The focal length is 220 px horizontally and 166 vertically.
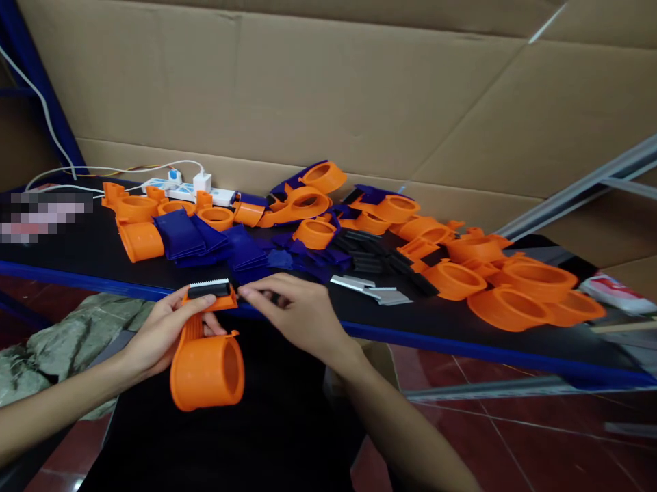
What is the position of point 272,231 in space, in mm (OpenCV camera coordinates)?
(-120, -44, 490)

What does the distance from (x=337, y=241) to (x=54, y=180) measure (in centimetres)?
71.2

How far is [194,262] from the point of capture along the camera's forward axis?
0.290m

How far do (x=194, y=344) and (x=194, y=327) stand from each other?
42 millimetres

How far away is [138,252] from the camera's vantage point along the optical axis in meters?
0.242

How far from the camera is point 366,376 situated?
259mm

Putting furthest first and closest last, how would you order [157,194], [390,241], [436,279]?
1. [390,241]
2. [436,279]
3. [157,194]

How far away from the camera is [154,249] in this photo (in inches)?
10.16

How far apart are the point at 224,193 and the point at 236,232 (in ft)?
0.612

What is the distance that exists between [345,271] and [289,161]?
32.5 centimetres

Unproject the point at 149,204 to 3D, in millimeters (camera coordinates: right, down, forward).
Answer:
(-322, -104, 322)

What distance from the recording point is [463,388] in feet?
2.304

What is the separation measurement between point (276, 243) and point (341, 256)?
124 millimetres

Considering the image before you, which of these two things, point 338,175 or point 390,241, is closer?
point 338,175

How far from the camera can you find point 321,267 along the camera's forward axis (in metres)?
0.417

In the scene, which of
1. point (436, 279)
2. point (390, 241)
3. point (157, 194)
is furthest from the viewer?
point (390, 241)

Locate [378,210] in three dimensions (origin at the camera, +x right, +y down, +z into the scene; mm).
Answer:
(108, -114, 606)

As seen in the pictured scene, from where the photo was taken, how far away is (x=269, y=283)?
0.247m

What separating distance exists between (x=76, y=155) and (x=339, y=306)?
74.2cm

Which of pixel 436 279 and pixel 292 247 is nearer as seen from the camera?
pixel 292 247

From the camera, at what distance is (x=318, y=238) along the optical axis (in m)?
0.441

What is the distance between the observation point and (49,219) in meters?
0.245
